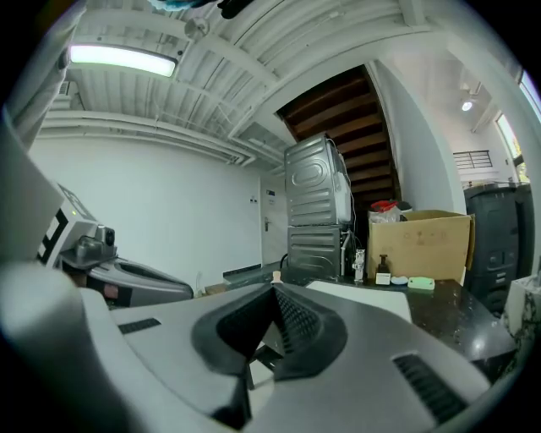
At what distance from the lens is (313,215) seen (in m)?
1.06

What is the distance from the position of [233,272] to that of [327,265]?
1.93 m

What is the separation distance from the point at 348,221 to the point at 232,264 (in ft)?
6.94

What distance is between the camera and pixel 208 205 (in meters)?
2.09

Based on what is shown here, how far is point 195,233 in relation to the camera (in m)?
1.91

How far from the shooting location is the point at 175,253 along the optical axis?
1.66m

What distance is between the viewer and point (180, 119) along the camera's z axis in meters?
1.47

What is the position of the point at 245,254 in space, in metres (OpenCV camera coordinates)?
(-0.560, 0.726, 2.551)

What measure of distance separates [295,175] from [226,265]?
1977 mm

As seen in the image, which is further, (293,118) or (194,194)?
(194,194)

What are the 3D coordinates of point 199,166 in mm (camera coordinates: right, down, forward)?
(-1298, -953, 2008)

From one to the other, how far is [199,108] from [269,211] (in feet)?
8.06

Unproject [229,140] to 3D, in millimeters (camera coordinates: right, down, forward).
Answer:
(-750, -1367, 1955)

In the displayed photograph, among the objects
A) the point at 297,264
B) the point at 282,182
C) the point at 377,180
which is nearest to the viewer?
the point at 297,264

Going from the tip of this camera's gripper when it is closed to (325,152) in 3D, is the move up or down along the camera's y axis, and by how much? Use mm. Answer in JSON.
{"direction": "up", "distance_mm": 628}

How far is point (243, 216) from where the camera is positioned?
2598 millimetres

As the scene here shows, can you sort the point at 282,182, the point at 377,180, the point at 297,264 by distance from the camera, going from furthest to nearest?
the point at 282,182
the point at 377,180
the point at 297,264

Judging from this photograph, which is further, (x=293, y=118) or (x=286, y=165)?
(x=293, y=118)

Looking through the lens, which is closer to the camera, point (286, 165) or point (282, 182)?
point (286, 165)

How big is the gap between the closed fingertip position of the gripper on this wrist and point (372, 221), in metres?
0.89

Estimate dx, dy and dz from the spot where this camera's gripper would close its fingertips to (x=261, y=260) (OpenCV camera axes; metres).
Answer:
(-0.247, 0.863, 2.717)

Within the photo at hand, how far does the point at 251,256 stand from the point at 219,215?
1.09m

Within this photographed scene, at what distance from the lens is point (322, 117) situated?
1376mm

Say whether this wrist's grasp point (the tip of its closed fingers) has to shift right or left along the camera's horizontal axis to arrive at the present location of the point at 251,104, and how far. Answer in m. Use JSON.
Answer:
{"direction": "left", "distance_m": 0.296}

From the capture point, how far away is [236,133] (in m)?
1.77

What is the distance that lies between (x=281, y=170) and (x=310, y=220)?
2.42 m

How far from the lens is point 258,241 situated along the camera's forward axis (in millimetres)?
2800
